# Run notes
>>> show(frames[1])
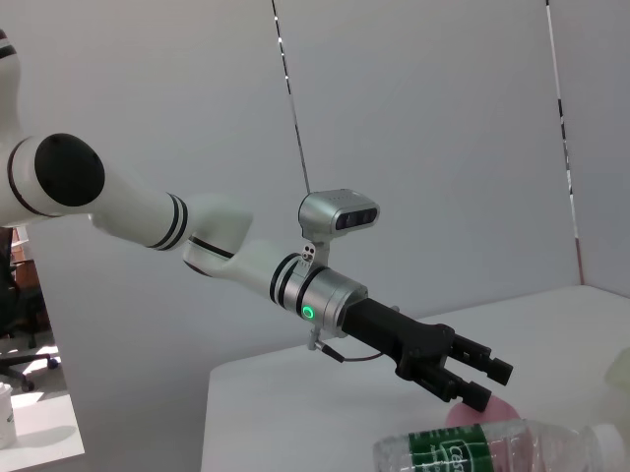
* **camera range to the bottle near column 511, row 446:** 41.5 cm
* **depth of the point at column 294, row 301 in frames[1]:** 57.1 cm
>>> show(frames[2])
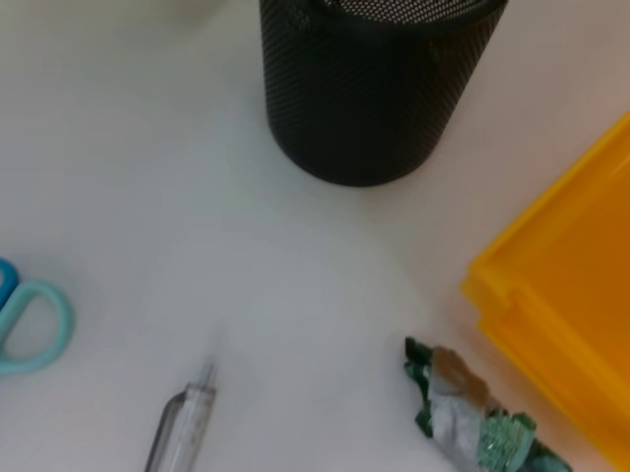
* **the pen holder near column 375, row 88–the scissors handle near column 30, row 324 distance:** 15.4 cm
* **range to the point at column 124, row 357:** 22.3 cm
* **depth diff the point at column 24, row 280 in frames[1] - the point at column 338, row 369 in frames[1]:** 214.6 cm
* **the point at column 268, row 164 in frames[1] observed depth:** 86.4 cm
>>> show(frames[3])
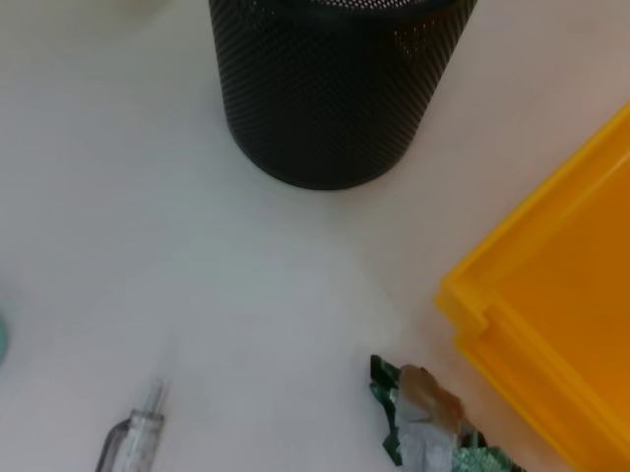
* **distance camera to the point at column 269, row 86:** 17.8 cm
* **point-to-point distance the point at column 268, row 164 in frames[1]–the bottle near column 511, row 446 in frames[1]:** 55.5 cm
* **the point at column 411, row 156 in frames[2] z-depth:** 23.9 cm
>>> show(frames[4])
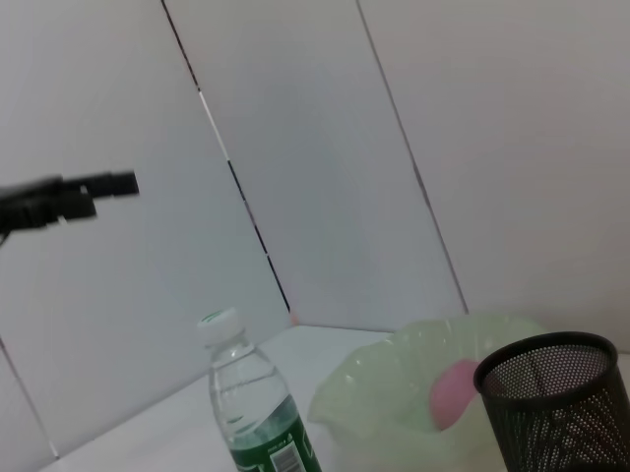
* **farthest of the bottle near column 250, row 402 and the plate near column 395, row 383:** the plate
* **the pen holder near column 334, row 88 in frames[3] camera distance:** 17.0 cm
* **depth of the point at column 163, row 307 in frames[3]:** 21.3 cm
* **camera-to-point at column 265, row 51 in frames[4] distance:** 77.2 cm
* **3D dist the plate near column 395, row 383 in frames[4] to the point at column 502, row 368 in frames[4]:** 21.6 cm
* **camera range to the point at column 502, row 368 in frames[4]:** 38.8 cm
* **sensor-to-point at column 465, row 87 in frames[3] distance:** 25.5 cm
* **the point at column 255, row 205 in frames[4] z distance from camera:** 95.2 cm
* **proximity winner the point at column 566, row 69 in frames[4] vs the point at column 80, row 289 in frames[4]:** the point at column 566, row 69 in frames[4]
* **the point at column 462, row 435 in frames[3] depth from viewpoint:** 18.7 cm
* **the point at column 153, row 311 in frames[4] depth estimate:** 88.8 cm
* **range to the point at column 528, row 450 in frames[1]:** 41.8 cm
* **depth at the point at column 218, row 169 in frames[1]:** 85.5 cm
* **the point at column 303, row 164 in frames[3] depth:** 21.4 cm
